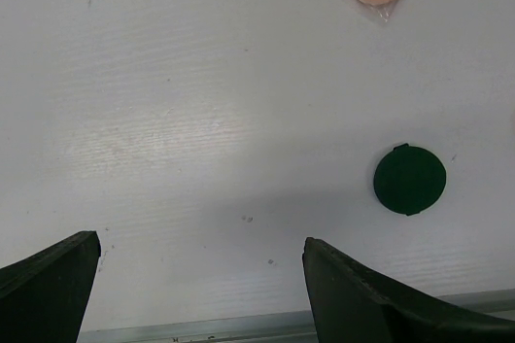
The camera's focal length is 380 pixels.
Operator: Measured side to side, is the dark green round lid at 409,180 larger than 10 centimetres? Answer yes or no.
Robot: no
